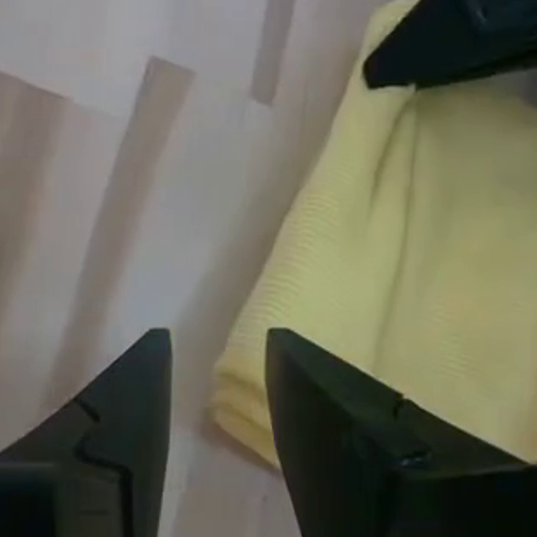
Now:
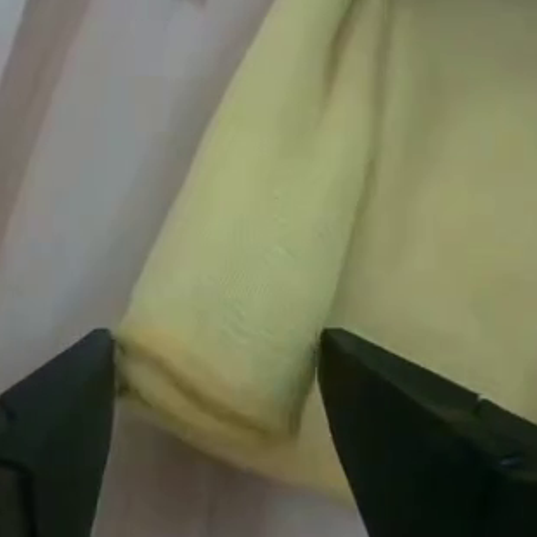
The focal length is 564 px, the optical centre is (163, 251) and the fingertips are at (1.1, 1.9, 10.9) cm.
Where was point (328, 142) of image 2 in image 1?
[368, 227]
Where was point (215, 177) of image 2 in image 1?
[288, 250]
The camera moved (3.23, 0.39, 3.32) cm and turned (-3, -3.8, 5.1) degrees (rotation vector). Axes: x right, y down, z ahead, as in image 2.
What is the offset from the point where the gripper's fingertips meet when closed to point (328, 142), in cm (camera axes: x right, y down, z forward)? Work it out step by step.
Match in image 1: (368, 227)
Lens distortion: small
With the camera's turn undone = (368, 227) rotated by (3, 3.8, -5.1) degrees = (408, 176)
Disparity in x = 408 − 328 = 80 px
Pixels from centre = 408 − 163 = 245 px
Depth = (focal length × move right − pixels from centre × move ahead) / disparity = (564 × 3.23 − 245 × 3.32) / 80 = (1821.72 − 813.4) / 80 = 1008.32 / 80 = 12.6 cm
Right of the camera = (x − centre x) × depth / focal length = (328 − 163) × 12.6 / 564 = 3.7 cm
Down from the camera = (y − centre y) × depth / focal length = (142 − 251) × 12.6 / 564 = -2.4 cm
From the fingertips = (right, down, depth) − fingertips = (3.7, -2.4, 12.6) − (1.1, 1.9, 10.9) = (2.6, -4.3, 1.7) cm
Would closing now pinch that exact spot? no
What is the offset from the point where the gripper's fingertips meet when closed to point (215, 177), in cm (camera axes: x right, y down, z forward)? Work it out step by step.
Match in image 1: (288, 250)
Lens distortion: small
With the camera's turn undone = (288, 250) rotated by (3, 3.8, -5.1) degrees = (326, 207)
Disparity in x = 326 − 215 = 111 px
Pixels from centre = 326 − 163 = 163 px
Depth = (focal length × move right − pixels from centre × move ahead) / disparity = (564 × 3.23 − 163 × 3.32) / 111 = (1821.72 − 541.16) / 111 = 1280.56 / 111 = 11.5 cm
Right of the camera = (x − centre x) × depth / focal length = (215 − 163) × 11.5 / 564 = 1.1 cm
Down from the camera = (y − centre y) × depth / focal length = (177 − 251) × 11.5 / 564 = -1.5 cm
From the fingertips = (right, down, depth) − fingertips = (1.1, -1.5, 11.5) − (1.1, 1.9, 10.9) = (0.0, -3.4, 0.6) cm
Would closing now pinch that exact spot? no
